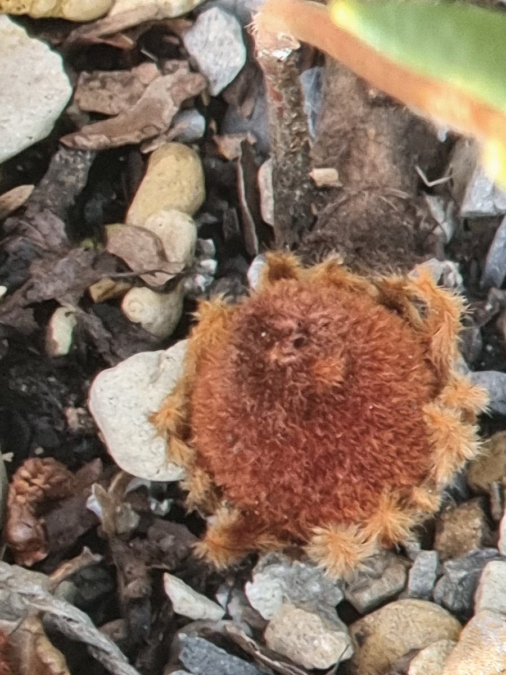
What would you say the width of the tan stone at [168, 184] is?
9 mm
